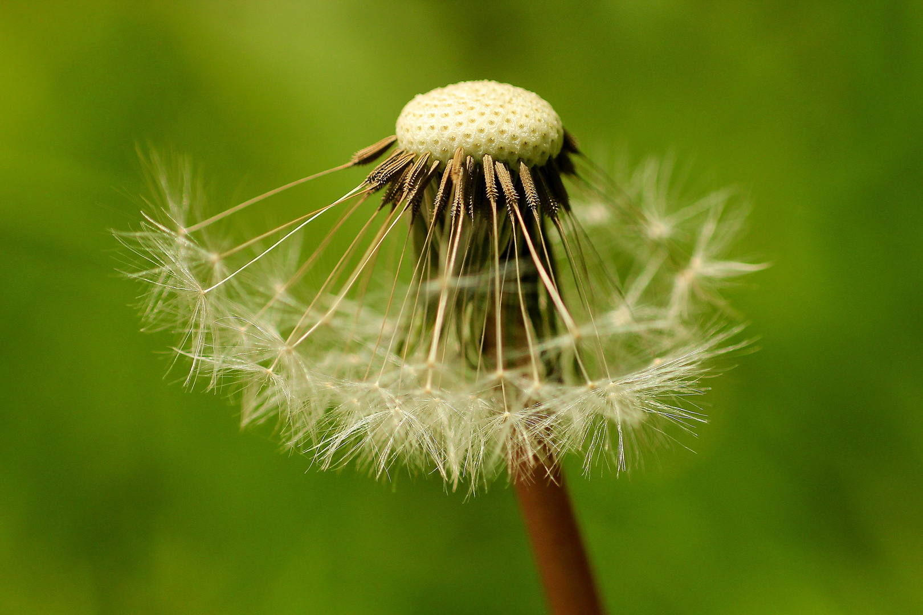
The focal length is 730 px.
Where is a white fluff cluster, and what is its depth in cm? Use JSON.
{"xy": [456, 387], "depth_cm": 4.7}
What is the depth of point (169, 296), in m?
0.050
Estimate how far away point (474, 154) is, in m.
0.040
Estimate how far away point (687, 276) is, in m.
0.063
